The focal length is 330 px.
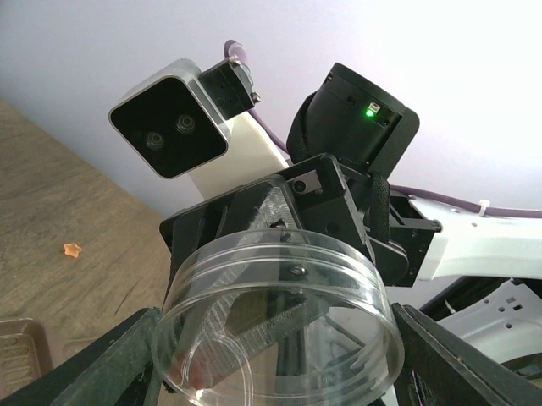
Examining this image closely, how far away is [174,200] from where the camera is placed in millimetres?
650

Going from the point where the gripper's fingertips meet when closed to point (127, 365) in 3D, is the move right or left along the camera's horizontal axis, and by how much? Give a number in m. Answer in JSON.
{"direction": "left", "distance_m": 0.029}

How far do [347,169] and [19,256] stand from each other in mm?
376

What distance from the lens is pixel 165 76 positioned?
132 millimetres

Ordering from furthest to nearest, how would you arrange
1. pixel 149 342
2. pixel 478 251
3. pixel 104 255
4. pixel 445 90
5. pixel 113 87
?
pixel 113 87, pixel 445 90, pixel 104 255, pixel 478 251, pixel 149 342

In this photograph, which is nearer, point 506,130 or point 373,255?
point 373,255

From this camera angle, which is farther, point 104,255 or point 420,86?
point 420,86

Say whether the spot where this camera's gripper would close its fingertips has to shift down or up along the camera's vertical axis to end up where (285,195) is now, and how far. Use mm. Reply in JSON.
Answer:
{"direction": "up", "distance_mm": 39}

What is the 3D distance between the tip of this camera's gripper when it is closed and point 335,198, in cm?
7.5

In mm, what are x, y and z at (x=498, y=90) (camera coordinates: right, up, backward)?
(366, 189, -536)

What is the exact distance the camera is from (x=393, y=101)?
0.204 m

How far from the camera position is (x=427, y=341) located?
0.225ft

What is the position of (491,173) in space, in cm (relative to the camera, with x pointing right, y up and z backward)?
(39.1, 5.8, -59.2)

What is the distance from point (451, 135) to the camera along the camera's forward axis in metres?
0.569

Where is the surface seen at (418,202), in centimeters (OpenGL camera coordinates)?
(12.3, 0.3, -28.3)

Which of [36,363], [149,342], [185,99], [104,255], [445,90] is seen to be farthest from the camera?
[445,90]

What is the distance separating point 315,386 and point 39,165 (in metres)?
0.554

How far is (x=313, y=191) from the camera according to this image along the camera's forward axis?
15.7 cm

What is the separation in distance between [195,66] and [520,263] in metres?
0.303

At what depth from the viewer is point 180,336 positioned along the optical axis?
0.285 feet

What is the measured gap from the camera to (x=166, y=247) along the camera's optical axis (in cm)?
55.4

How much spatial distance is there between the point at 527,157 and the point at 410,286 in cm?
48.5

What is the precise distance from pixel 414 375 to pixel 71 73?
0.688 meters

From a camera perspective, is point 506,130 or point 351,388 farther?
point 506,130

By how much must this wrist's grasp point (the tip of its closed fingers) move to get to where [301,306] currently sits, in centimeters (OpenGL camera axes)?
(0.6, 0.9, 1.1)

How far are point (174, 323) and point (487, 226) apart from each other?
10.71 inches

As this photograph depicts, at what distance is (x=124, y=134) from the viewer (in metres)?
0.144
